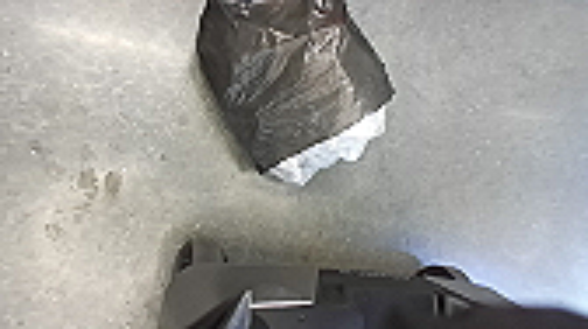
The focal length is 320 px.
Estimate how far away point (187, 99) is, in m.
0.619
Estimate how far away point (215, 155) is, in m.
0.636
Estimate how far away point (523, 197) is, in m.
1.029
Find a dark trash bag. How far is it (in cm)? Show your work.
Position in the image: (292, 68)
Opposite edges: (220, 95), (353, 25)
Apparent span = sqrt((353 - 220)^2 + (95 - 25)^2) = 150 px
Actual span ≈ 24.7 cm
Depth = focal length * actual span / apparent span = 320 * 24.7 / 150 = 52.7 cm
